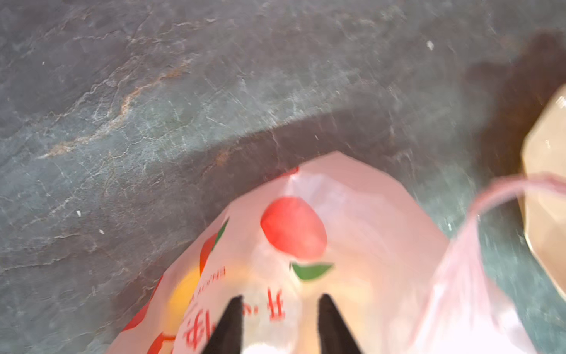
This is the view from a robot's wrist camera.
Euclidean the surface at (215, 151)–the surface at (421, 180) = 24 cm
Euclidean the surface at (46, 28)–the surface at (153, 287) = 28 cm
Euclidean the surface at (81, 151)–the surface at (339, 55) = 29 cm
camera depth of the surface at (215, 151) = 28 cm
the surface at (421, 180) z distance from camera = 31 cm
the surface at (46, 28) distance to camera = 26 cm
the surface at (62, 266) depth estimate = 27 cm
